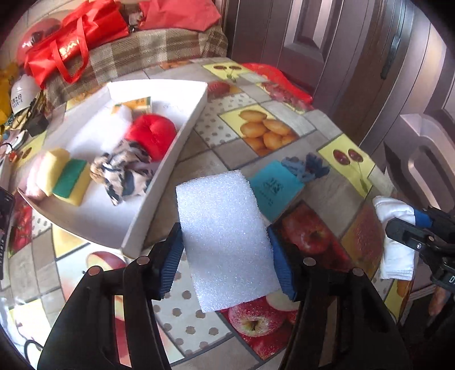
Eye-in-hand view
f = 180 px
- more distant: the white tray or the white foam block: the white tray
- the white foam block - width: 5 centimetres
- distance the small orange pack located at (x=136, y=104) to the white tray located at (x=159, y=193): 18 centimetres
